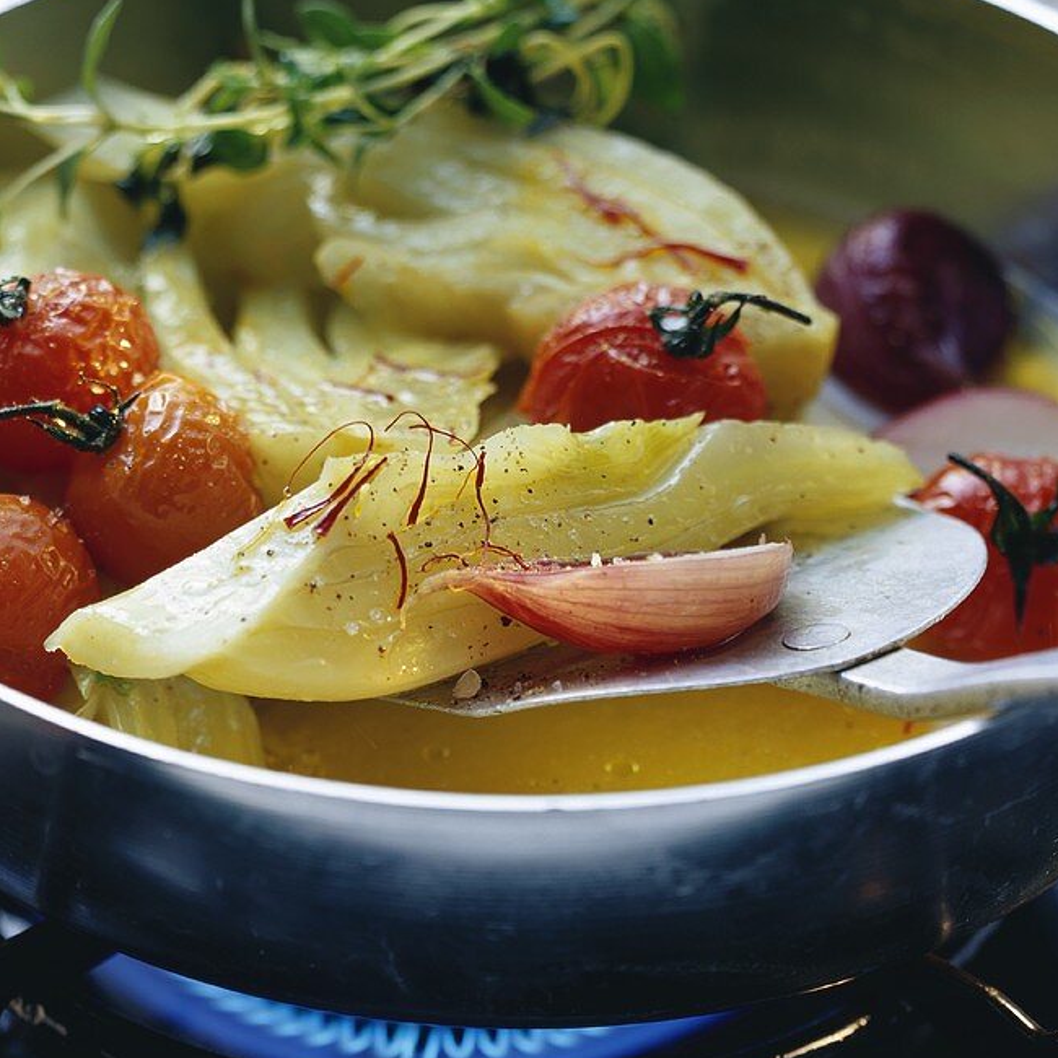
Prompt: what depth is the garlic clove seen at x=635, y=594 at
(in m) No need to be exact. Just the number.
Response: 0.39

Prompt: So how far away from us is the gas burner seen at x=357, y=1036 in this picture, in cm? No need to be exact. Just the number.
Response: 40

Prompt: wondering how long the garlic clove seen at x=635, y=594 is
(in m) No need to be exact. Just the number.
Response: 0.04

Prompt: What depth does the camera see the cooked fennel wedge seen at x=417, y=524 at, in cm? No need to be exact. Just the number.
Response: 40

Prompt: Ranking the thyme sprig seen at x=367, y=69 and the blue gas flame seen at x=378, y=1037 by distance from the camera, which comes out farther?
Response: thyme sprig

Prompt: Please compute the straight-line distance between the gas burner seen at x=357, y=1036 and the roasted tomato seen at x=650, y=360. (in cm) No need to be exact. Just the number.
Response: 10

